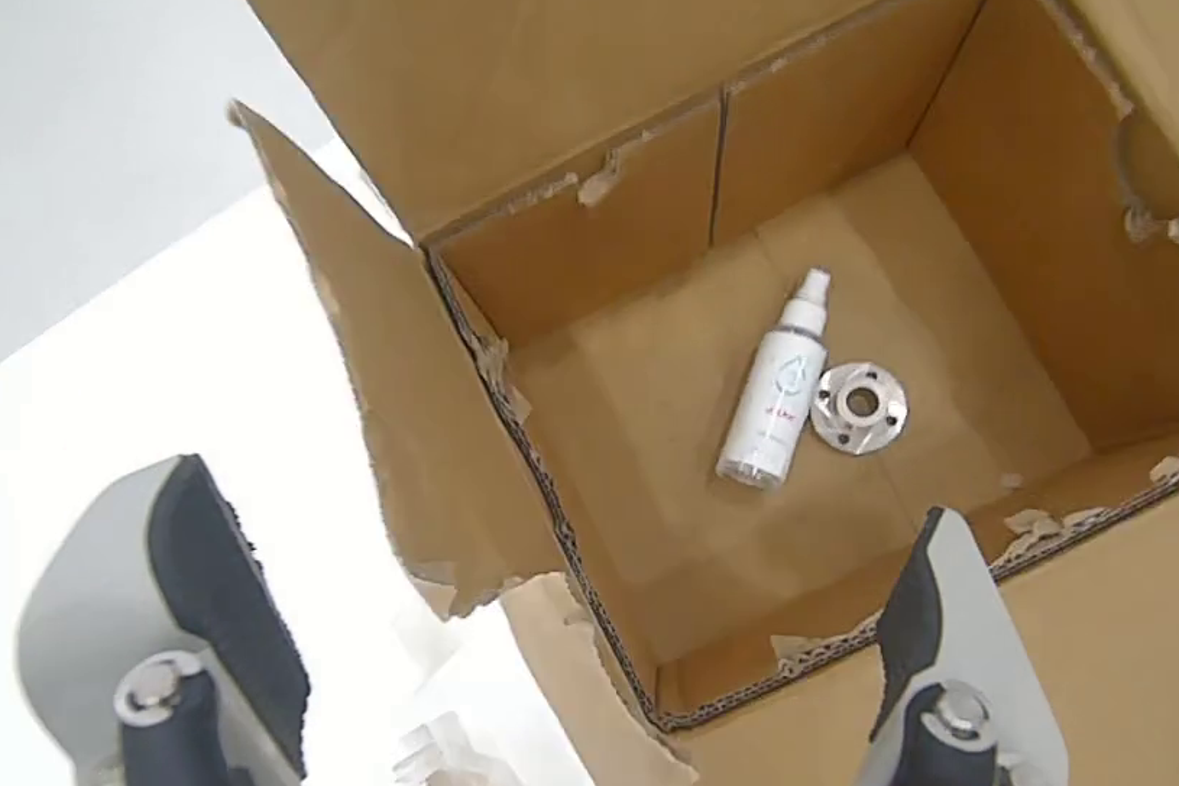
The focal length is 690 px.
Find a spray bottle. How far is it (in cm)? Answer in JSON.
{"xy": [780, 391], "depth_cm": 40.0}
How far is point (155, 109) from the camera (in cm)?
123.4
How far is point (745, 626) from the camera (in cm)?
41.8
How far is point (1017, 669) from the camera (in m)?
0.092
